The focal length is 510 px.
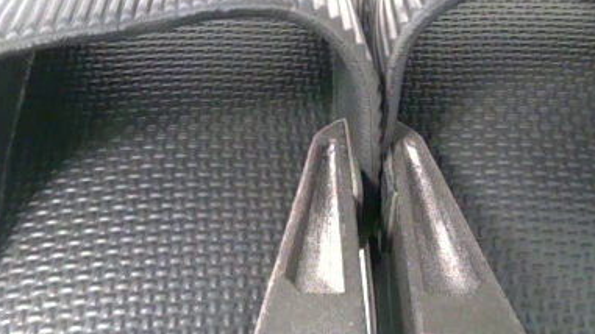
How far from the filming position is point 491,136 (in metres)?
0.145

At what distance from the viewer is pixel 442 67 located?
0.150 m

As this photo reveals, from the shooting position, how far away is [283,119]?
14.7 centimetres

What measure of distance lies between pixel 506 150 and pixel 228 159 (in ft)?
0.258

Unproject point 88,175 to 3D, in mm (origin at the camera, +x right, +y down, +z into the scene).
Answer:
(-55, 2, 139)

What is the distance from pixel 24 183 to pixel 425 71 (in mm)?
114

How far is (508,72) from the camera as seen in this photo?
149mm

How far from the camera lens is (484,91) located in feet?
0.487

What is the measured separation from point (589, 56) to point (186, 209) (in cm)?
12.8

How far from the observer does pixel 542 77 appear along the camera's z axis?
0.492 ft

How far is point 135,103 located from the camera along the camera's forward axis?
148mm

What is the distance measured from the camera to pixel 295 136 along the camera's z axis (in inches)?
5.73

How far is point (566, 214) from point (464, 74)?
1.94 inches

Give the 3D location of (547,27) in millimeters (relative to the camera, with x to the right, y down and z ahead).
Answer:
(77, -43, 153)

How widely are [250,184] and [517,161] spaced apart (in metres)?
0.075

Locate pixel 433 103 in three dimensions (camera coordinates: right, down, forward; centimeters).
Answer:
(4.0, -1.9, 14.8)

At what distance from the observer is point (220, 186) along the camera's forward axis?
0.139 m
